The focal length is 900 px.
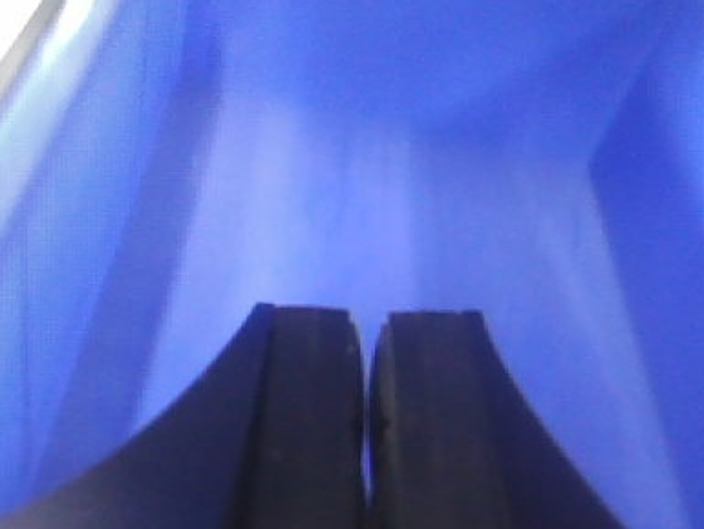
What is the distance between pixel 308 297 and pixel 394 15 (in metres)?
0.193

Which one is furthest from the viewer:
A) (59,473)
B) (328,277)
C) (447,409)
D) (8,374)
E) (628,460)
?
(328,277)

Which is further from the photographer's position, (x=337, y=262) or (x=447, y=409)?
(x=337, y=262)

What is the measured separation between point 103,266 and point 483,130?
0.287 meters

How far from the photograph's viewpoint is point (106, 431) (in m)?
0.417

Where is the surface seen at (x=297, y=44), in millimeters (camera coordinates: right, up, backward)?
(-36, 143, -578)

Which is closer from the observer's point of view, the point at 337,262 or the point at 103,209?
the point at 103,209

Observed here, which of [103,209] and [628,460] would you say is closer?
[103,209]

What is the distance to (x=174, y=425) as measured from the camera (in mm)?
91

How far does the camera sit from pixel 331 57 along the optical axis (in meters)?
0.584

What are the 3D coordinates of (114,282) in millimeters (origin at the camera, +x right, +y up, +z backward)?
(-124, -9, -474)

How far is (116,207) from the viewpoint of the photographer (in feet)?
1.523

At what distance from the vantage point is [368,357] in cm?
45.5

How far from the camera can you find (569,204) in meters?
0.614

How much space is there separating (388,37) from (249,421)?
0.509 m

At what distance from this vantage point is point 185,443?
0.087 m

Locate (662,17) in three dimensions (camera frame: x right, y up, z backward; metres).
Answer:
(0.196, 0.155, -0.559)

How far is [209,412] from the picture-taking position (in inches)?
3.65

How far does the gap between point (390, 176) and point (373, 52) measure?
3.25 inches

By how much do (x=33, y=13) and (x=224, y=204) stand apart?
0.709 feet

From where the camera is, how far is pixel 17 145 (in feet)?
0.947

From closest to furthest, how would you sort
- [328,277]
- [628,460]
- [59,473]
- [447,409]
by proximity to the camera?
[447,409] → [59,473] → [628,460] → [328,277]
